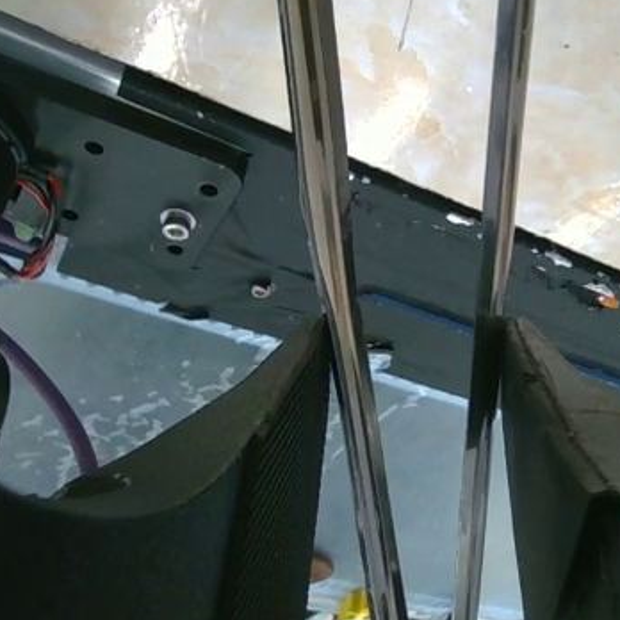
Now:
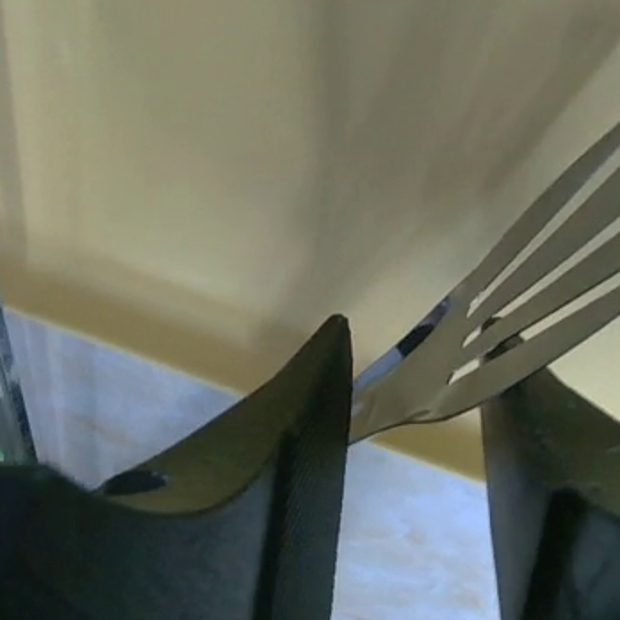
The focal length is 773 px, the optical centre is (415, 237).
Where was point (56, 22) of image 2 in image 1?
out of view
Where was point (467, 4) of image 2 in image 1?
out of view
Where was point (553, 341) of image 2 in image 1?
moved
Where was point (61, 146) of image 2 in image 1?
out of view
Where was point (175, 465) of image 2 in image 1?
on the gripper
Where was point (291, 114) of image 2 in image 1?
out of view
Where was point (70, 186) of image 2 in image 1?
out of view
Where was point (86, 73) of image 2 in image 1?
out of view
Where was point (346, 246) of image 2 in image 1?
out of view
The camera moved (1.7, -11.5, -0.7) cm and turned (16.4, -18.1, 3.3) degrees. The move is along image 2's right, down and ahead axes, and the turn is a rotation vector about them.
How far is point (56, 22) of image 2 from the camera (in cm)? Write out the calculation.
Same point in image 1: out of view, so can't triangulate
Depth ≈ 14.3 cm
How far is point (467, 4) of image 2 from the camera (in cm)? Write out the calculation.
Same point in image 1: out of view, so can't triangulate
Depth ≈ 12.6 cm
